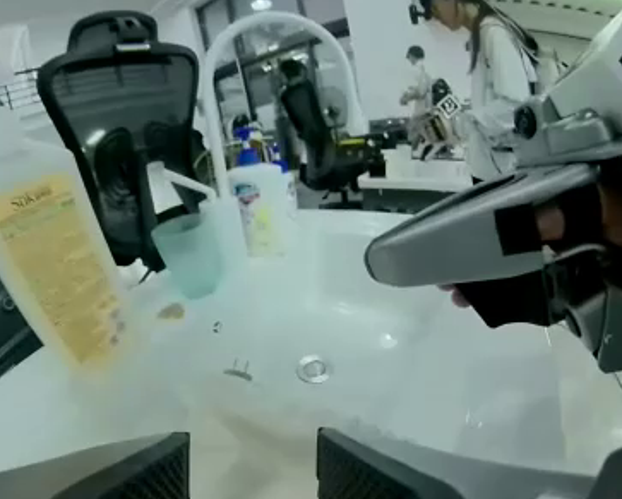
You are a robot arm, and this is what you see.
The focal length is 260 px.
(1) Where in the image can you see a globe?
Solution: This photo doesn't show any globe.
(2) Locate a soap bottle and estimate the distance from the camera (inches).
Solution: column 47, row 263, 5.4 inches
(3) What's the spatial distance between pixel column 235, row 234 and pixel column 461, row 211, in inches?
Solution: The 3D distance between pixel column 235, row 234 and pixel column 461, row 211 comes to 12.3 inches.
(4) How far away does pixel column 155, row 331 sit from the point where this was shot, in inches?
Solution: Pixel column 155, row 331 sits 10.1 inches from the camera.
